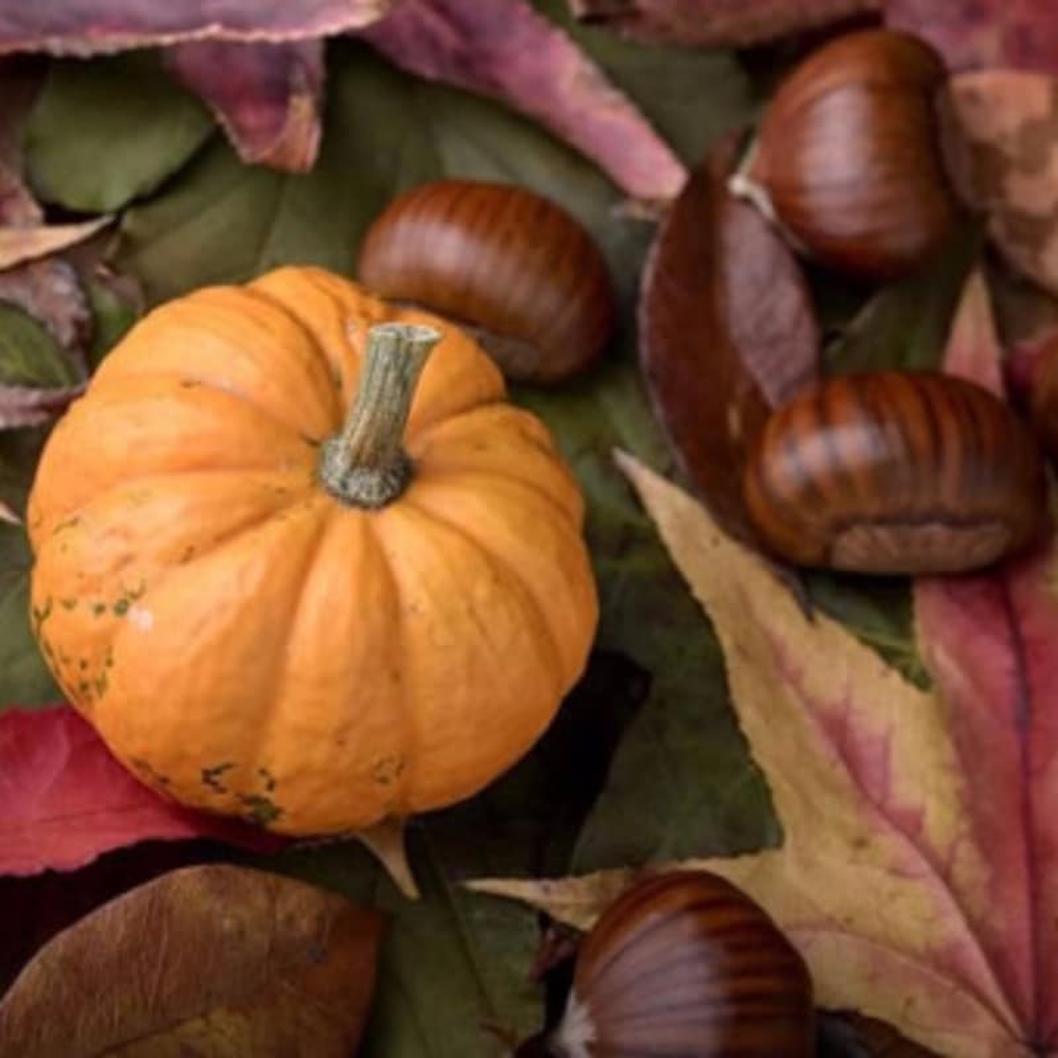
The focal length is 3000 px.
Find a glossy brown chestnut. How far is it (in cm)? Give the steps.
Pixel: (895, 475)
Opposite edges: (747, 475), (1044, 478)
Span in the image = sqrt((1044 - 747)^2 + (478 - 475)^2) = 297 px
Actual span ≈ 3.6 cm
Distance from the camera = focal length * actual span / span in the image = 3000 * 3.6 / 297 = 36.4 cm
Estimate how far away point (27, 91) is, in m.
0.387
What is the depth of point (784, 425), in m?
0.369
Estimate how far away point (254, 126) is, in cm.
38.6
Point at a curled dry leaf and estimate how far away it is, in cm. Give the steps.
Pixel: (722, 332)
Opposite edges: (722, 146), (722, 523)
Span in the image = 523 - 146 = 377 px
Actual span ≈ 4.9 cm
Distance from the camera = focal length * actual span / span in the image = 3000 * 4.9 / 377 = 39.0 cm
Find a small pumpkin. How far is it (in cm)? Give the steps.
Pixel: (307, 557)
Opposite edges: (89, 386), (537, 735)
Span in the image = sqrt((537 - 89)^2 + (735 - 386)^2) = 568 px
Actual span ≈ 6.2 cm
Distance from the camera = focal length * actual span / span in the image = 3000 * 6.2 / 568 = 32.7 cm
